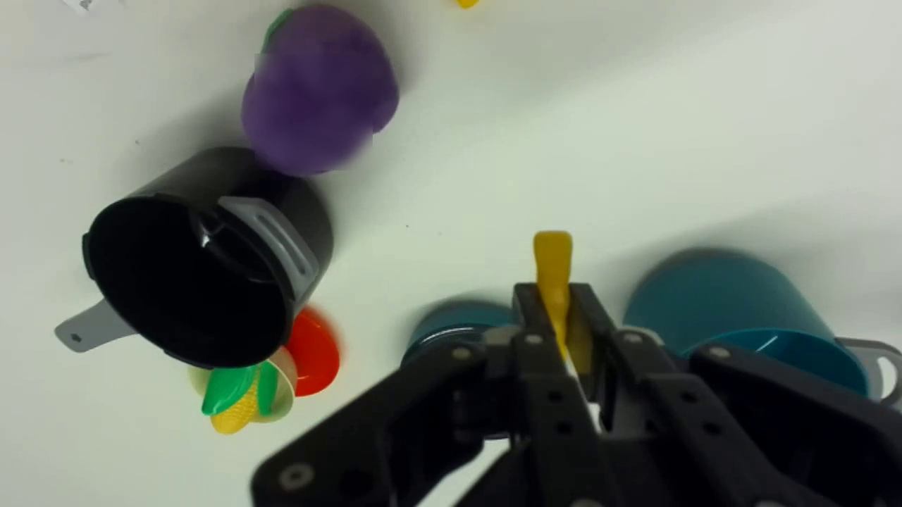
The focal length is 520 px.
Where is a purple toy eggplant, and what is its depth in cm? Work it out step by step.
Location: (320, 94)
Edges: (257, 68), (387, 123)
Size in pixels = sqrt((387 - 257)^2 + (123 - 68)^2) = 141 px
Real size: about 6.4 cm
Distance from the camera = focal length * real size / size in pixels = 520 * 6.4 / 141 = 23.6 cm
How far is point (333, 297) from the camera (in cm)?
38.0
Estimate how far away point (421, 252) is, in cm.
35.1
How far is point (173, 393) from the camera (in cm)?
46.7
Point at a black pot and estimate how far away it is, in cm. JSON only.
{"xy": [208, 248], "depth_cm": 35.2}
